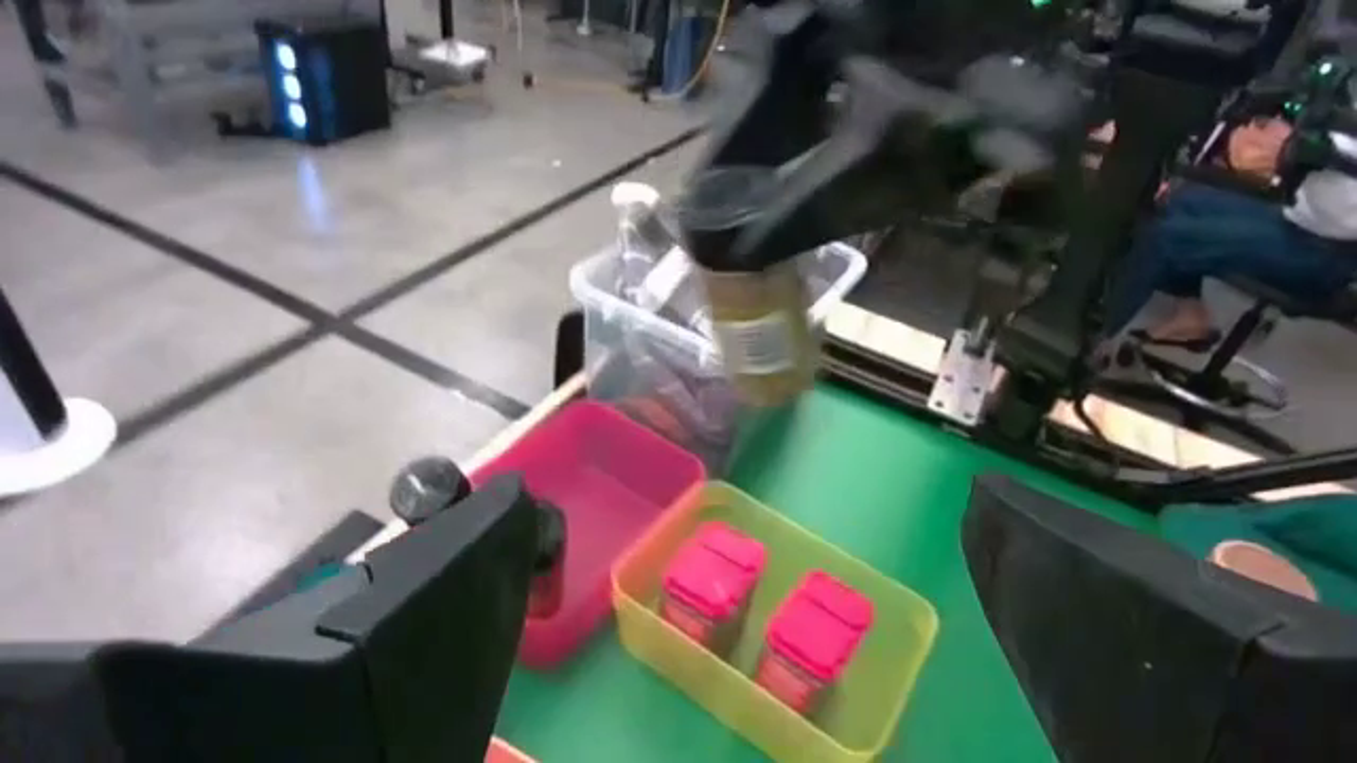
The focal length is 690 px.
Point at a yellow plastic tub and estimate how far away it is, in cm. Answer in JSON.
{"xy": [785, 732], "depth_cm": 40.5}
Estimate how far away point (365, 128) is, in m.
3.233
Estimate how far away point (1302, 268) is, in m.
1.748
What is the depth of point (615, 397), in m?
0.600
